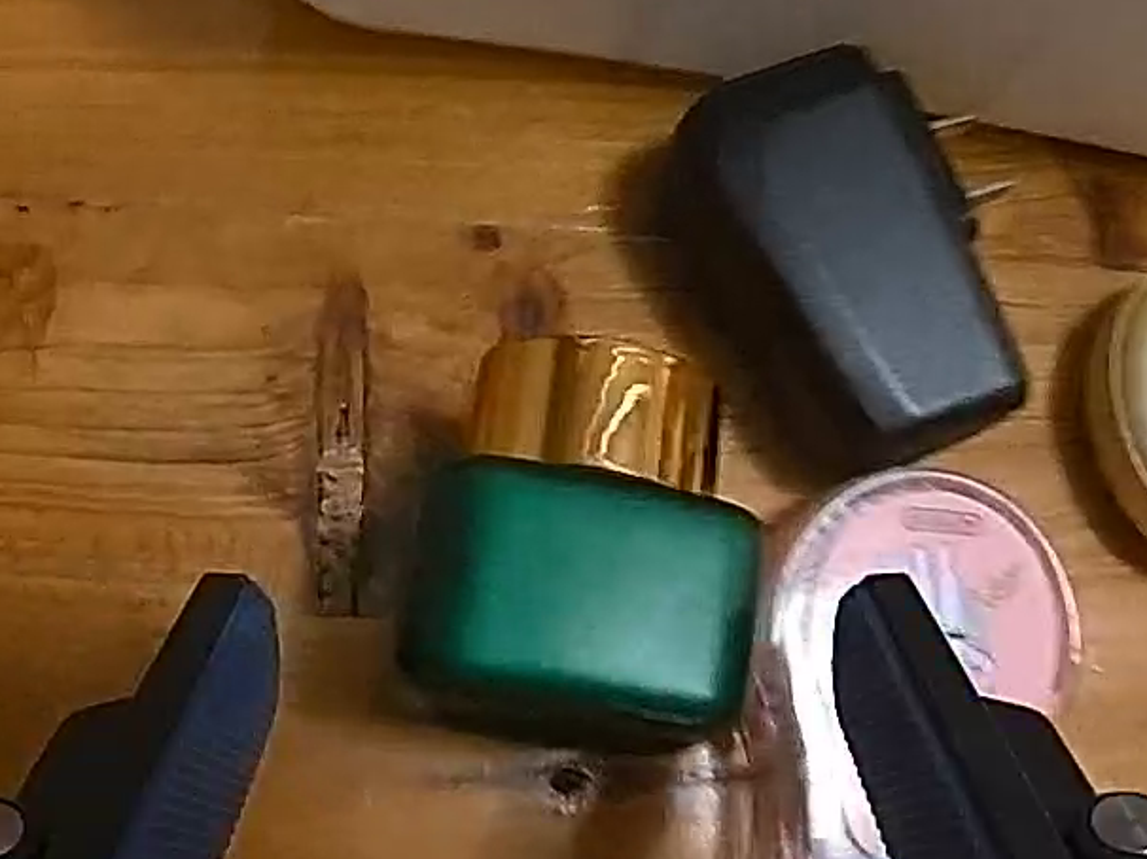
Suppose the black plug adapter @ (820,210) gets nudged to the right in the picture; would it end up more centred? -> No.
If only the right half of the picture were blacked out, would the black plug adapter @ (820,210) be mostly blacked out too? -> Yes.
